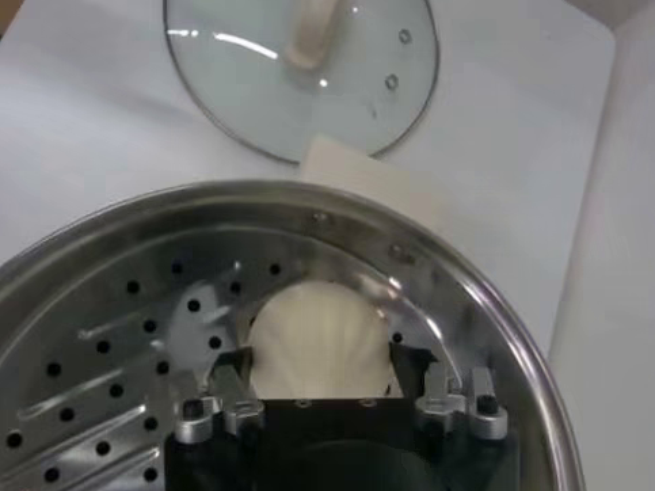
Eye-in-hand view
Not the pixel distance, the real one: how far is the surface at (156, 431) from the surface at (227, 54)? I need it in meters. 0.344 meters
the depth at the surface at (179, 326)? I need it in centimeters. 25.0 centimeters
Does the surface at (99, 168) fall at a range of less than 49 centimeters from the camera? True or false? true
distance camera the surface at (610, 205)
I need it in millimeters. 502 millimeters
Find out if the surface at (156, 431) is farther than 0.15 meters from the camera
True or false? true
